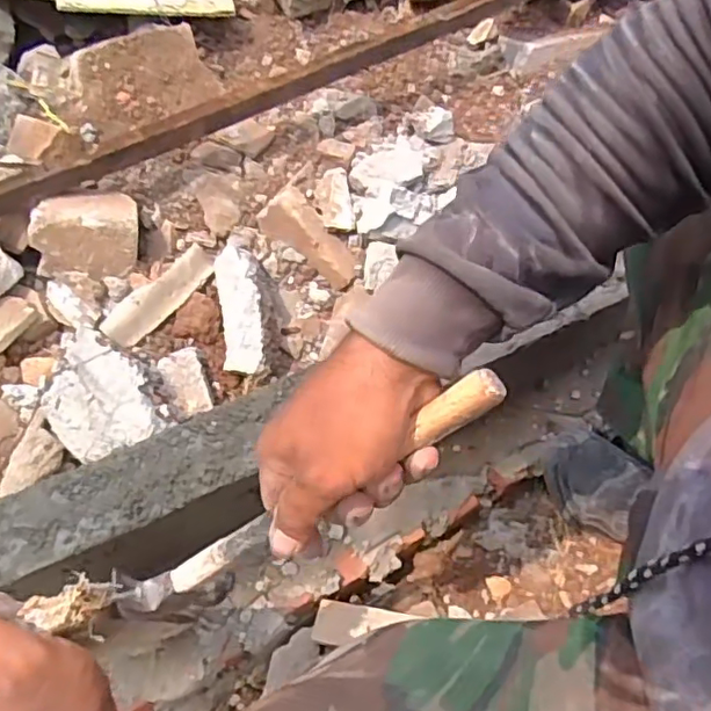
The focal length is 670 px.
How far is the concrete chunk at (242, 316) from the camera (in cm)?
87.8
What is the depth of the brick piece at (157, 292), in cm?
90.9
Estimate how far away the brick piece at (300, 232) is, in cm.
95.4
